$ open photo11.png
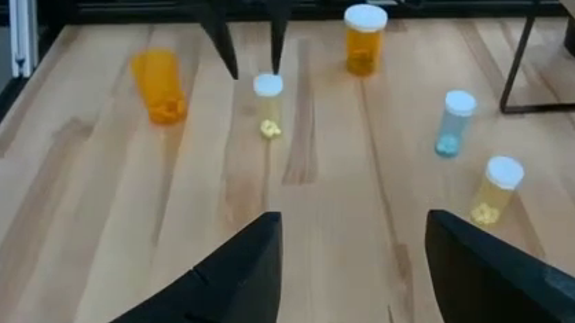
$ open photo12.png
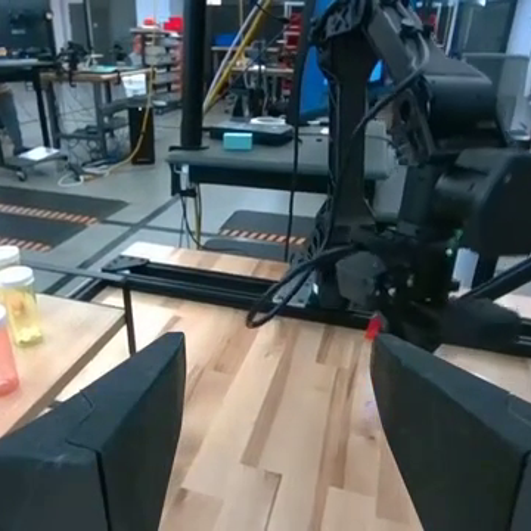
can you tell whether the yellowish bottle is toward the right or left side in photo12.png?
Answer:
Left.
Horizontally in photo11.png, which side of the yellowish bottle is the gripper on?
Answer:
Left.
